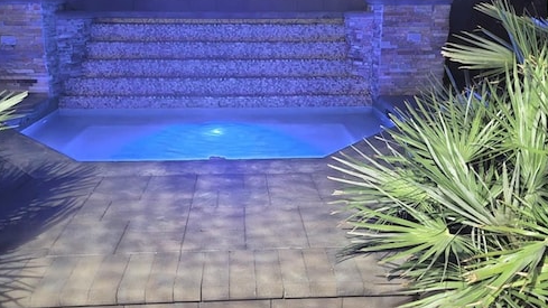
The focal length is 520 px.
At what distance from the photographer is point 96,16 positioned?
9.11 m

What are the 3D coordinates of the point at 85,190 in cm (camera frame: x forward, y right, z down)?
(433, -159, 31)

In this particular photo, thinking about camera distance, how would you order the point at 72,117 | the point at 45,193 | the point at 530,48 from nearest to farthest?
the point at 530,48, the point at 45,193, the point at 72,117

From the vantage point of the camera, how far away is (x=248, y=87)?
861 cm

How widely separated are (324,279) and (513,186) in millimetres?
1152

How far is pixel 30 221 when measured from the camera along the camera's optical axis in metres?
3.73

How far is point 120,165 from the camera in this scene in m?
4.95

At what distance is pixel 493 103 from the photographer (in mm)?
3021

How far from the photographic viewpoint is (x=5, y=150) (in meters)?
5.29

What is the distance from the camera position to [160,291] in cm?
290

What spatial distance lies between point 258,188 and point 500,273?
8.26 feet

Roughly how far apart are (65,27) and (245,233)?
6.48 metres

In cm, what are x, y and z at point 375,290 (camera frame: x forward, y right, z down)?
(301, 58, 78)

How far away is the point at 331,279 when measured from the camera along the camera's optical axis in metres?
3.03

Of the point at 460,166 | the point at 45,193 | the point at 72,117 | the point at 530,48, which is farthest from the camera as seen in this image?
the point at 72,117

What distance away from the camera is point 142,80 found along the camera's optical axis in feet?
27.9

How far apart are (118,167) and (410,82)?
5256 millimetres

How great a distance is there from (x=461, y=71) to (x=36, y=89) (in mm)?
6855

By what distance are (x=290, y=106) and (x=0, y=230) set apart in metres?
5.59

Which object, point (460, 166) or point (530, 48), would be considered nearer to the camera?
point (460, 166)

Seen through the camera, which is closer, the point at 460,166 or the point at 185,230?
the point at 460,166

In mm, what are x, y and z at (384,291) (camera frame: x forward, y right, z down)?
(3014, 632, 787)

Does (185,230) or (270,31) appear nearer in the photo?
(185,230)
